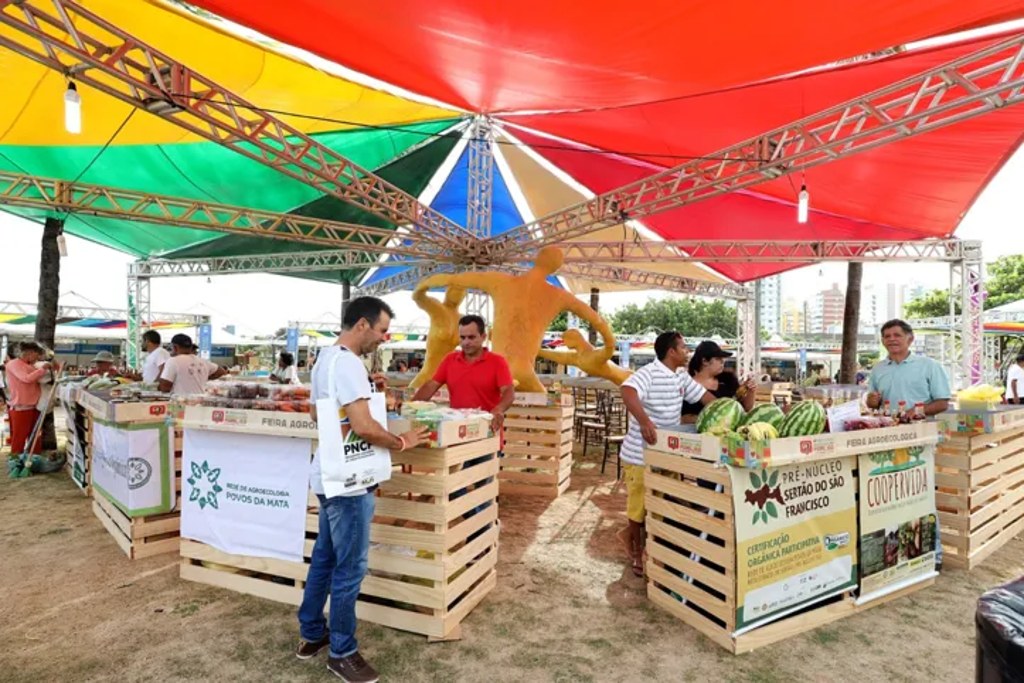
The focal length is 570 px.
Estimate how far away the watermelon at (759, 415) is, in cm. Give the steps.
Endpoints: (746, 413), (784, 417)
Actual size ≈ 22.4 cm
Apparent size = sqrt((784 - 746)^2 + (417 - 413)^2) = 38 px
Depth = focal length * actual size / apparent size = 570 * 22.4 / 38 = 336.0 cm
